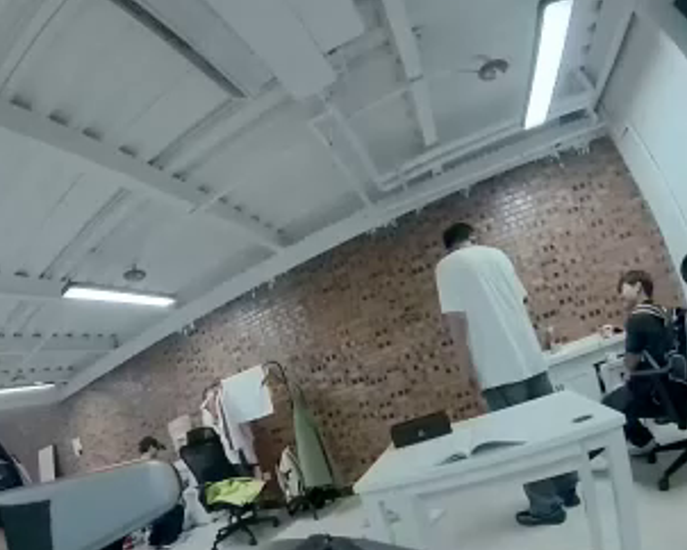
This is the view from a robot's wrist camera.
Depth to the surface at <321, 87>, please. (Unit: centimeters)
180 cm
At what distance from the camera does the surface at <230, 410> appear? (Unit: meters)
3.01 m
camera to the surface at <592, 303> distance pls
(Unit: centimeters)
257 cm
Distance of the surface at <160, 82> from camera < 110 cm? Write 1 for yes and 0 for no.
0
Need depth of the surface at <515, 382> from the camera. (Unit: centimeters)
156 cm
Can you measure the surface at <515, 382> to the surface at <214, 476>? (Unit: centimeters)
274 cm
